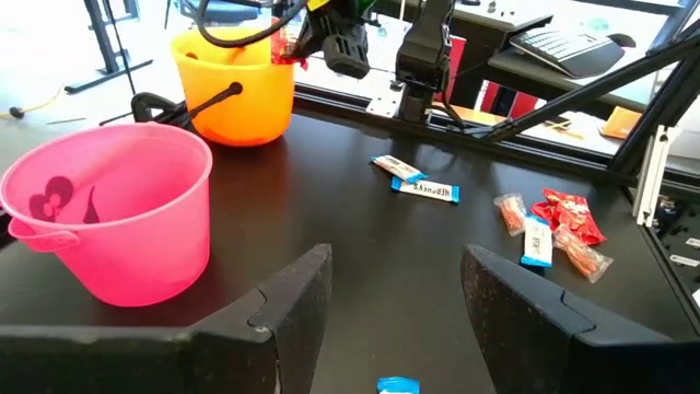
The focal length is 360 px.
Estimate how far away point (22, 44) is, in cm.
278.5
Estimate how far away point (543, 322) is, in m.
0.065
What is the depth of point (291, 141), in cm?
56.8
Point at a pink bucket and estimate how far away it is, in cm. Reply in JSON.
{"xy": [105, 190], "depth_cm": 35.0}
